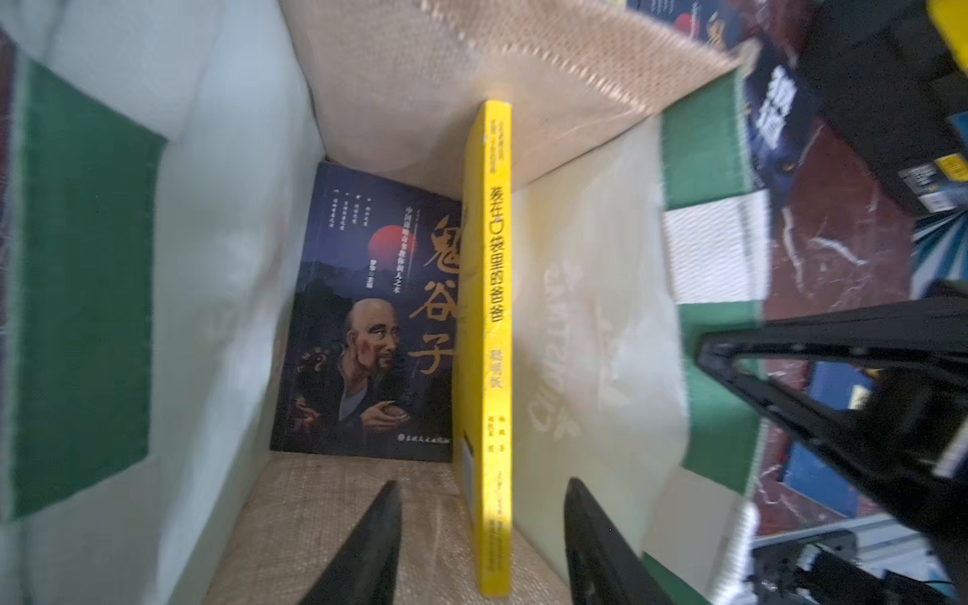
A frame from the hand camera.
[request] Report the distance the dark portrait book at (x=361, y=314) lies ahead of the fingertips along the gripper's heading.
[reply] 16.7 centimeters from the fingertips.
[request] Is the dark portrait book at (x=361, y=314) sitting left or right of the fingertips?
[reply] My answer: left.
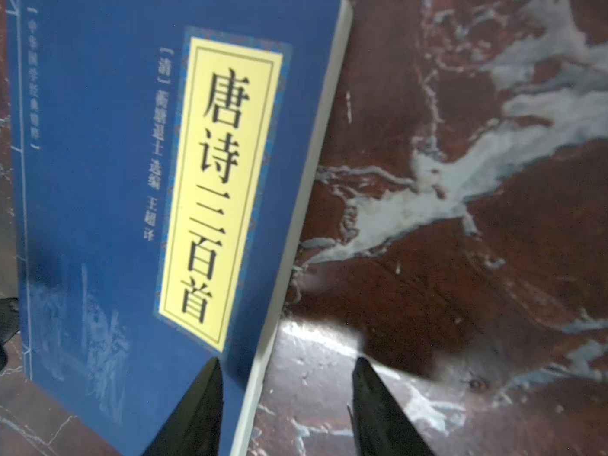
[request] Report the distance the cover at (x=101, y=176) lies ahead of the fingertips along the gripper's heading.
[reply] 4.0 centimeters from the fingertips.
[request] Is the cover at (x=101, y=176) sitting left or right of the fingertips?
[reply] My answer: left.
